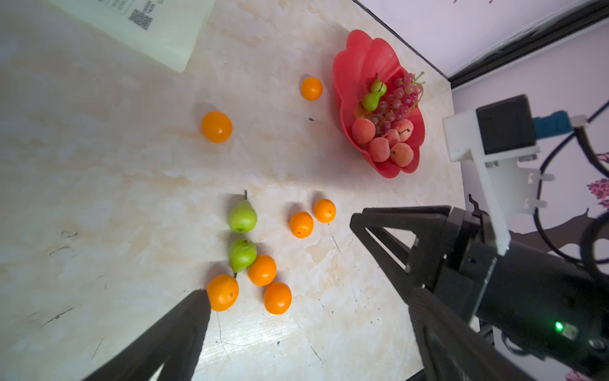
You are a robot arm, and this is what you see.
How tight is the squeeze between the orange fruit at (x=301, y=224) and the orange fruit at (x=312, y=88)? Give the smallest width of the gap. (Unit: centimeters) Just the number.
16.3

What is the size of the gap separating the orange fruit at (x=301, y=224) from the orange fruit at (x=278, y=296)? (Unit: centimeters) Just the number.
5.4

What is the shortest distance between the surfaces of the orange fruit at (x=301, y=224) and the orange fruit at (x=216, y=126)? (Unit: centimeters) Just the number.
12.0

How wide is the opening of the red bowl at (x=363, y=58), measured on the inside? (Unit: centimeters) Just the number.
22.8

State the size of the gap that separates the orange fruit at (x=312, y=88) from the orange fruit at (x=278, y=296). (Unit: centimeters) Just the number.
24.5

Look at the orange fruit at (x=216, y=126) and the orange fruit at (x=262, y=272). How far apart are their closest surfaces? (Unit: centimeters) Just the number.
12.8

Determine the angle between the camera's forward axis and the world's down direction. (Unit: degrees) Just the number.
34

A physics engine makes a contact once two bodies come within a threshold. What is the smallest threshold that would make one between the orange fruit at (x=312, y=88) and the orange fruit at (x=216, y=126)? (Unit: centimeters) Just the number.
13.3

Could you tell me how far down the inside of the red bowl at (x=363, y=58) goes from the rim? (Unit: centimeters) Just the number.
4.9

